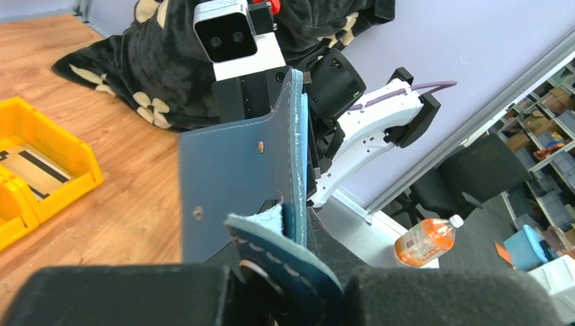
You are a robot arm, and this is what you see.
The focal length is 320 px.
range to the spot at column 517, row 163 - 2263 mm.
viewer distance to the spot at column 488, row 211 - 4113 mm.
camera proximity the spot at column 442, row 188 vs the spot at column 30, row 48 - The spot at column 30, row 48.
3D dist the spot at column 30, row 48 to the spot at column 64, row 204 - 433 mm.
estimated depth of the spot at column 64, row 204 - 502 mm.
sensor-to-spot at column 244, row 9 distance - 241 mm.
the spot at column 517, row 163–the spot at column 488, row 211 distance - 2182 mm.
